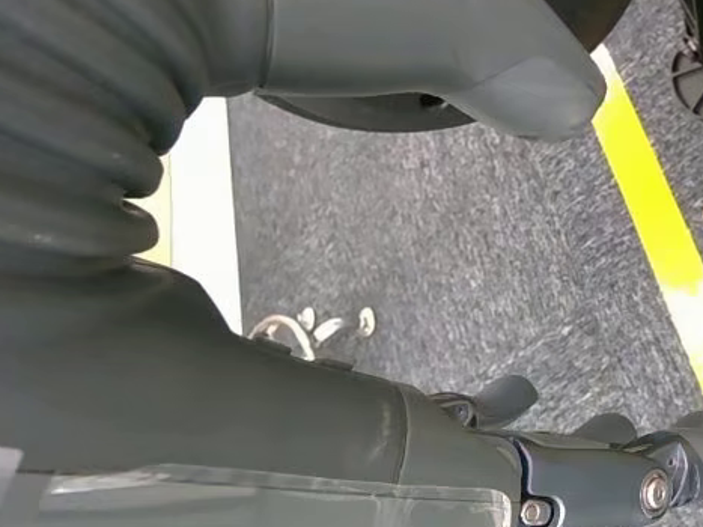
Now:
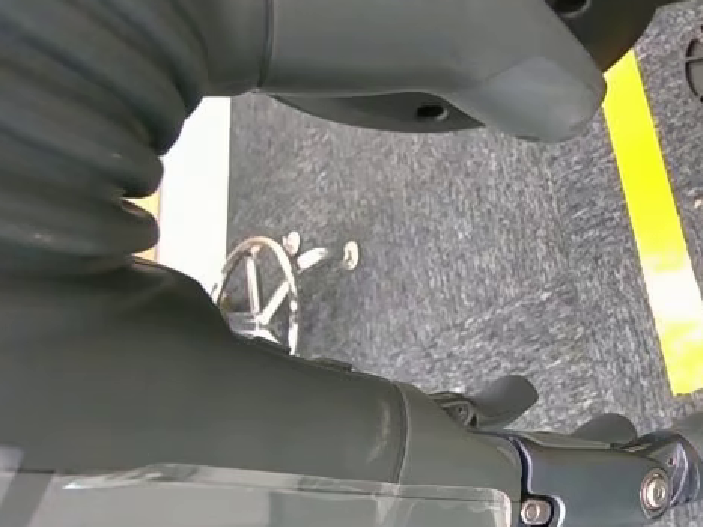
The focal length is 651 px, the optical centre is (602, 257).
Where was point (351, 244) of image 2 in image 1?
[366, 310]
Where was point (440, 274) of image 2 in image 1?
[458, 326]
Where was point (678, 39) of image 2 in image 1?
[661, 58]
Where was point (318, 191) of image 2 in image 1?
[327, 264]
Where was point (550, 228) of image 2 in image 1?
[561, 262]
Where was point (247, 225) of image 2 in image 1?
[261, 308]
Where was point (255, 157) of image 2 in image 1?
[261, 240]
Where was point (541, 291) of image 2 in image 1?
[561, 326]
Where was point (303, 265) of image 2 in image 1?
[320, 338]
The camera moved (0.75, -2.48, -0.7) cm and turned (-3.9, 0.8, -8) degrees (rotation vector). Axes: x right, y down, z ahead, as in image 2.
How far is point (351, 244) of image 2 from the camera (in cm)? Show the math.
Match in image 1: (366, 310)
Lens distortion: small
With the camera's turn undone = (366, 310) rotated by (3.9, -0.8, 8) degrees = (354, 232)
Disparity in y = 232 - 244 = -12 px
Pixels from centre = 232 - 257 = -25 px
Depth = (focal length * move down - pixels from centre * move ahead) / disparity = (651 * (-2.48) - (-25) * (-0.7)) / (-12) = (-1614.48 - 17.5) / (-12) = -1631.98 / (-12) = 136.0 cm
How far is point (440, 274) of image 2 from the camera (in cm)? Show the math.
Match in image 1: (458, 326)
Lens distortion: small
With the camera's turn undone = (458, 326) rotated by (3.9, -0.8, 8) degrees = (444, 260)
Disparity in y = 260 - 274 = -14 px
Pixels from centre = 260 - 257 = 3 px
Depth = (focal length * move down - pixels from centre * move ahead) / disparity = (651 * (-2.48) - 3 * (-0.7)) / (-14) = (-1614.48 - (-2.1)) / (-14) = -1612.38 / (-14) = 115.2 cm
